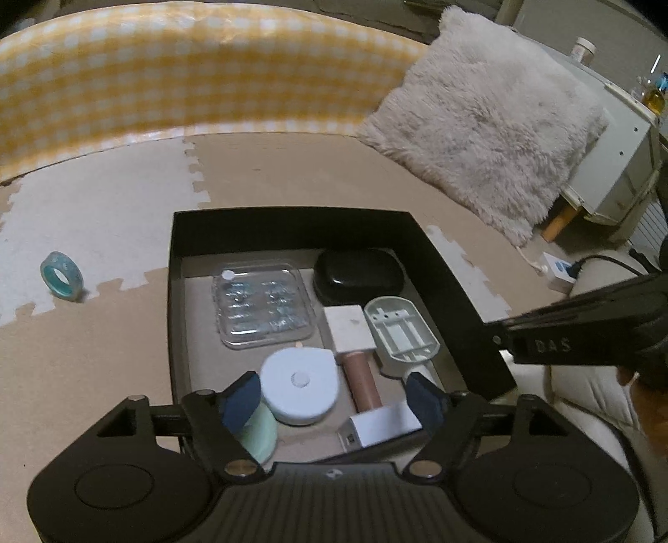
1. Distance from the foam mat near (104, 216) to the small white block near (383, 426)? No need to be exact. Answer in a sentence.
The segment joining the small white block near (383, 426) and the foam mat near (104, 216) has a length of 13 inches.
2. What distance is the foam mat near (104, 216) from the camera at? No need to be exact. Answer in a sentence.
The depth at the foam mat near (104, 216) is 10 inches.
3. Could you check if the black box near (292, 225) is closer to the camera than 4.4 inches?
No.
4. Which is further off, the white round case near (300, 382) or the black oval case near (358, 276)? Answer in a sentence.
For the white round case near (300, 382) versus the black oval case near (358, 276), the deeper object is the black oval case.
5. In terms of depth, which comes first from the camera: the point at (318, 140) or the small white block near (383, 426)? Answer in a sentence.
Out of the point at (318, 140) and the small white block near (383, 426), closest to the camera is the small white block near (383, 426).
